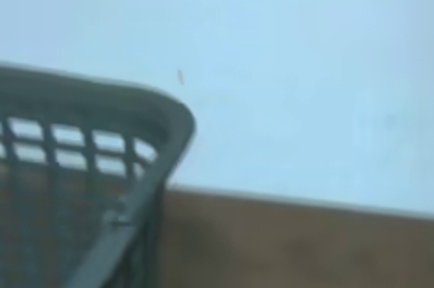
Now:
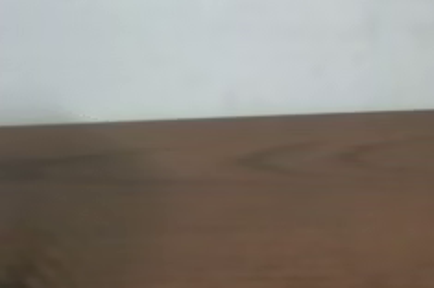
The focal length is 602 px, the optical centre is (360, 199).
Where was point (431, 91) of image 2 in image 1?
[424, 203]
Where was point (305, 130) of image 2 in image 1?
[331, 222]
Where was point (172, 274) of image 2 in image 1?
out of view
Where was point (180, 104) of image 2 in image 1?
[246, 184]
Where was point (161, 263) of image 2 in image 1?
out of view
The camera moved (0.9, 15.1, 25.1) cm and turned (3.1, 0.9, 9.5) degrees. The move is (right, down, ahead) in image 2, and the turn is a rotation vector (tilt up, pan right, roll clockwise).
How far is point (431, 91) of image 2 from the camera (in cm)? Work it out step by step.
In image 1: (424, 203)
Lens distortion: small
Corrected for the turn = (424, 203) rotated by (-3.1, -0.9, -9.5) degrees = (417, 226)
Shift in y = 226 - 91 = 135 px
Pixels from centre = 226 - 199 = 27 px
Depth = (focal length * move down - pixels from centre * move ahead) / shift = (602 * 15.1 - 27 * 25.1) / 135 = (9090.2 - 677.7) / 135 = 8412.5 / 135 = 62.3 cm
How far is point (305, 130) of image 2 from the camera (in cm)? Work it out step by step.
In image 1: (331, 222)
Lens distortion: small
Corrected for the turn = (331, 222) rotated by (-3.1, -0.9, -9.5) degrees = (328, 260)
Shift in y = 260 - 130 = 130 px
Pixels from centre = 260 - 199 = 61 px
Depth = (focal length * move down - pixels from centre * move ahead) / shift = (602 * 15.1 - 61 * 25.1) / 130 = (9090.2 - 1531.1) / 130 = 7559.1 / 130 = 58.1 cm
